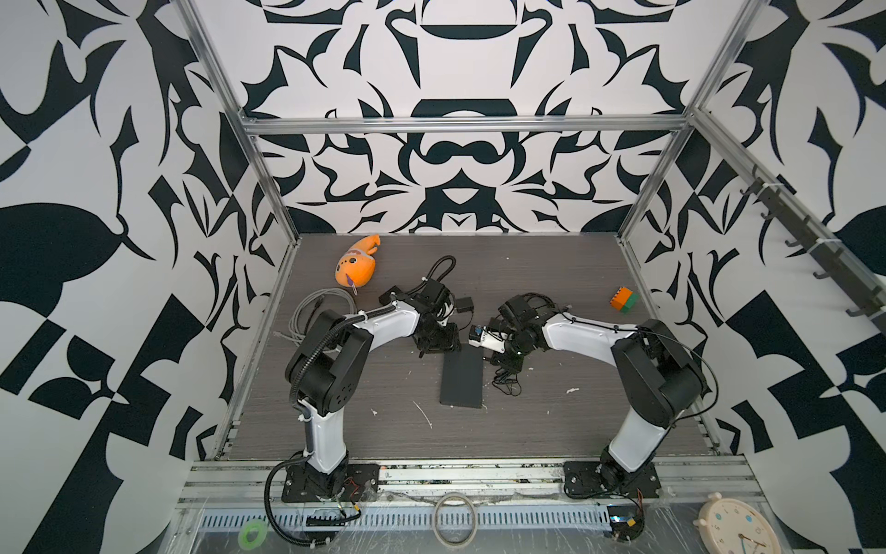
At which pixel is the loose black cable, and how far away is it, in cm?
(320, 298), 105.2 cm
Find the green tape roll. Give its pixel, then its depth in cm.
(256, 529), 69.6 cm
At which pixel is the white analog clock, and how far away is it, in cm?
(728, 517), 69.3 cm
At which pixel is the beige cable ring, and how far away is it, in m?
(448, 496), 0.720 m
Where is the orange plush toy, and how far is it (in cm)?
(355, 268), 103.7 cm
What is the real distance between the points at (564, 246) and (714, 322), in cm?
50.7
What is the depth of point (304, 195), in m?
1.154
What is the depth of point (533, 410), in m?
0.859
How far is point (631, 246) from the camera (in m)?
1.276
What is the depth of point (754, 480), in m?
0.767
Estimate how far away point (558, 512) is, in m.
0.721
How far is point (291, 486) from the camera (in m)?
0.743
